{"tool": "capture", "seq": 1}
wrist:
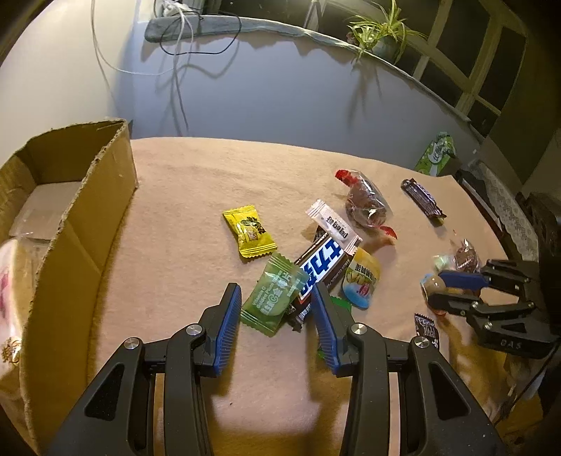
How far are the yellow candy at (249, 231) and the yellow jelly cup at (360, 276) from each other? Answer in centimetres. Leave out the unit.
8.4
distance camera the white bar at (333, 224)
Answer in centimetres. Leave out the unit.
16.2
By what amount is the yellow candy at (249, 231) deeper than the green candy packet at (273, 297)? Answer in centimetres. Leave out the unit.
3.5
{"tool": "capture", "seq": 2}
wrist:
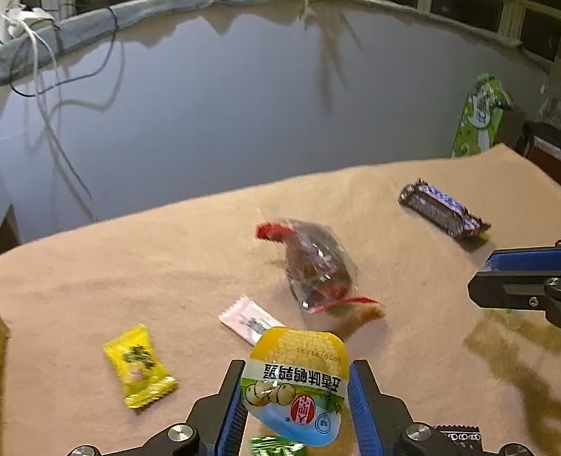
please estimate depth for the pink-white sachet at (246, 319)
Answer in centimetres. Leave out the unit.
17.9
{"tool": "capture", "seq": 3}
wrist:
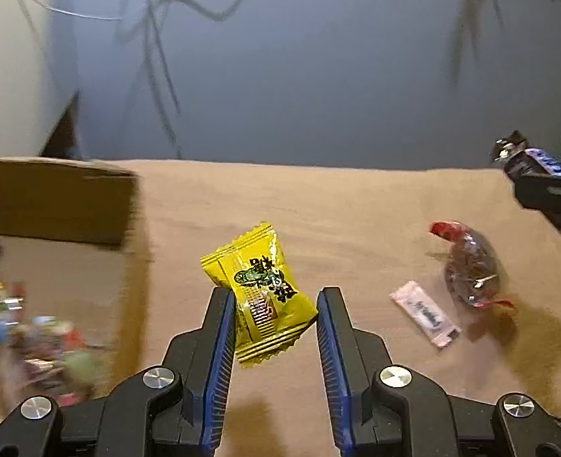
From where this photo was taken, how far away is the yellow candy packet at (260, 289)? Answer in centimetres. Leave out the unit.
12.7
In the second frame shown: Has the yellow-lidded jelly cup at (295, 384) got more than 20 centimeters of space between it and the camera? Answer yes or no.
no
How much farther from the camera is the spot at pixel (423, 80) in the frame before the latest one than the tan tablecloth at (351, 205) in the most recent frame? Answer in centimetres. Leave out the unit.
40.1
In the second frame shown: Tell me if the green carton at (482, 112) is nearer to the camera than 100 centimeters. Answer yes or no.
yes
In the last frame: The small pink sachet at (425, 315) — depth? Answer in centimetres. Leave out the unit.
24.3
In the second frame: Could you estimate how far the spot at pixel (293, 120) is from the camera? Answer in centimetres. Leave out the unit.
68.3
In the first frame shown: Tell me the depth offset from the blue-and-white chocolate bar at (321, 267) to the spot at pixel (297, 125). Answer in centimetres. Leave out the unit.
48.8
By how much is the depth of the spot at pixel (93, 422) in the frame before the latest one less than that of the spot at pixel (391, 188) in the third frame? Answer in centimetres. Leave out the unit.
20.4
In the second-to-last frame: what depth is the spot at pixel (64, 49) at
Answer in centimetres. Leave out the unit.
42.6
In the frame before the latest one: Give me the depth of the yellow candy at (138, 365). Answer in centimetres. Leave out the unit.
14.7
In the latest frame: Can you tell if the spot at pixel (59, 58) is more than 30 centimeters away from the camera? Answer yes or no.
yes
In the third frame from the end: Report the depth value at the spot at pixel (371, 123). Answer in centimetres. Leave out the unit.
63.4
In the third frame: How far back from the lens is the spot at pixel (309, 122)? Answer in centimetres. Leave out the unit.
74.2
